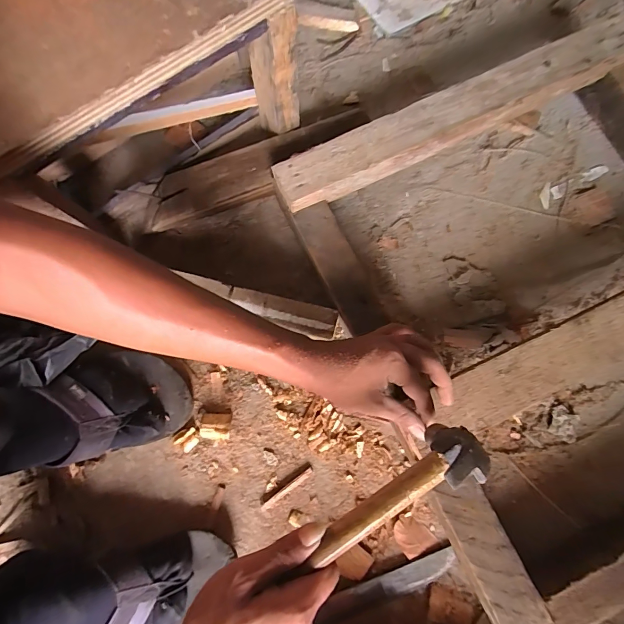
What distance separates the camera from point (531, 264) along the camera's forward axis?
0.495 m

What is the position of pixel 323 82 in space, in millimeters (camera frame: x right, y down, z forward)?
(17, -346, 565)

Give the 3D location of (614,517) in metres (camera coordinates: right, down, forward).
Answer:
(0.331, 0.224, 0.409)

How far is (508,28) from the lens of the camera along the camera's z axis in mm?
582

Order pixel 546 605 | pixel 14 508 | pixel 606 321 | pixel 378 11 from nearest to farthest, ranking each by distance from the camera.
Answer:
pixel 546 605 < pixel 606 321 < pixel 14 508 < pixel 378 11

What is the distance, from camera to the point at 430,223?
0.511 meters

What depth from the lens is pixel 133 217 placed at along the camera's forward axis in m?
0.521

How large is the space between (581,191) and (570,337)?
24.4 centimetres

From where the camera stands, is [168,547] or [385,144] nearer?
[168,547]

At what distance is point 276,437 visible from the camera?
451mm

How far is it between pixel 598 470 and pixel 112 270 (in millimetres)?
547

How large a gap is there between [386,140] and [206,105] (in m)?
0.220

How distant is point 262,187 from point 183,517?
0.407 metres

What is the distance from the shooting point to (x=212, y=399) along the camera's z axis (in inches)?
18.28

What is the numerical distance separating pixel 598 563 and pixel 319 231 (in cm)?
44.4

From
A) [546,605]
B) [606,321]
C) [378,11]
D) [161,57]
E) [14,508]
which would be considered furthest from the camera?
[378,11]

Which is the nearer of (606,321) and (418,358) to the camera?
(418,358)

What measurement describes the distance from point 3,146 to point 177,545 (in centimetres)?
40.5

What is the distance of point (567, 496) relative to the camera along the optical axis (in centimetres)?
43.0

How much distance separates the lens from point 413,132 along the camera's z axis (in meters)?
0.451

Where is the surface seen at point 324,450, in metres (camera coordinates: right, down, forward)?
(0.015, 0.164, 0.445)

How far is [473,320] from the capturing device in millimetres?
472
